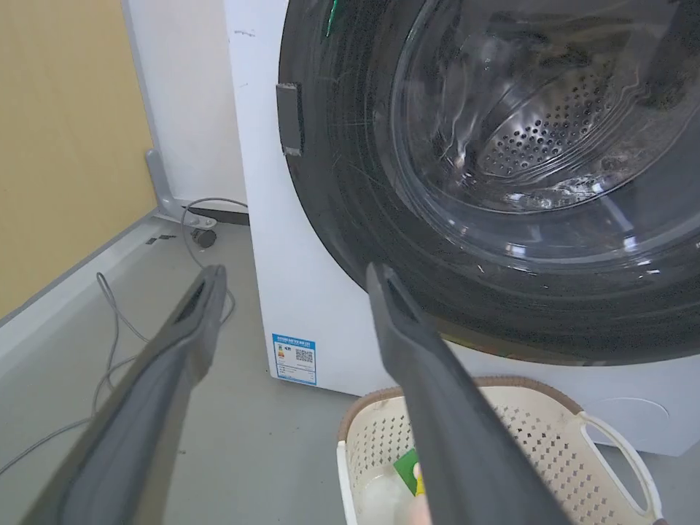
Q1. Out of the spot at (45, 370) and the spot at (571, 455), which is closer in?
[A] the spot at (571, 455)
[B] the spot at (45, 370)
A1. A

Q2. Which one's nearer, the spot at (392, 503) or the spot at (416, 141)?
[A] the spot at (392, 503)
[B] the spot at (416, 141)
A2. B

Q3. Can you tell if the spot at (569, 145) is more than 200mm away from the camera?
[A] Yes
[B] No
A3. A

